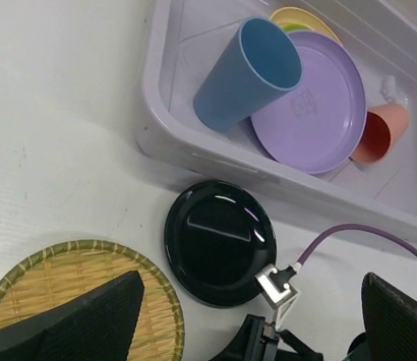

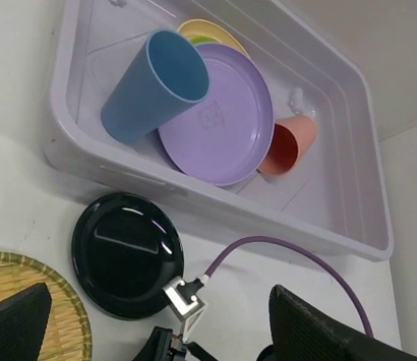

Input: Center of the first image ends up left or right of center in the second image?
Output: left
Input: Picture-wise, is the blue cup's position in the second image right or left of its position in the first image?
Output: left
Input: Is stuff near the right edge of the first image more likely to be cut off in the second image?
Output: no
